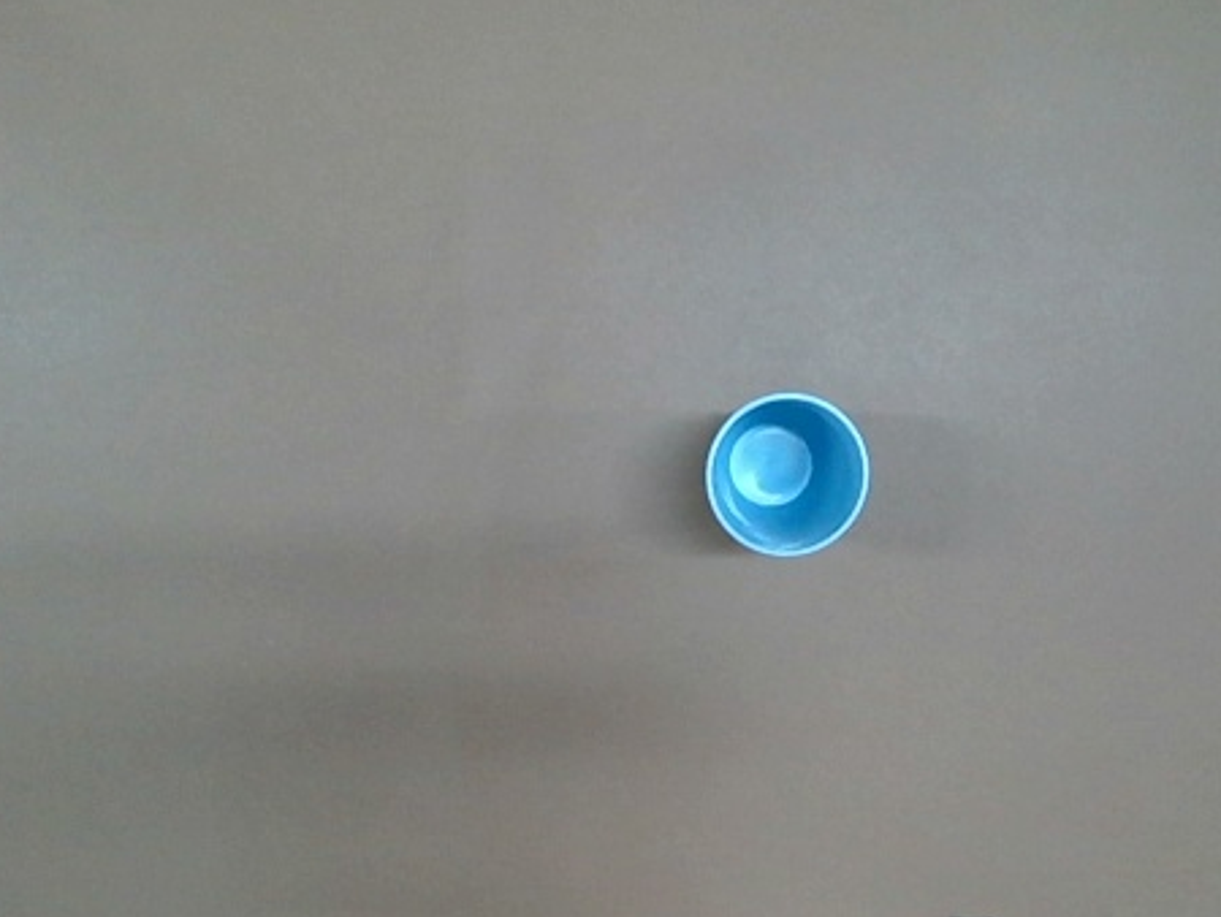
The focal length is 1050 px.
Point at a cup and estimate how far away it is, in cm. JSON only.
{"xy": [788, 465], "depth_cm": 59.9}
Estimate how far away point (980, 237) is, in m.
0.594
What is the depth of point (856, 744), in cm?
63.6
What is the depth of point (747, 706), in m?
0.633
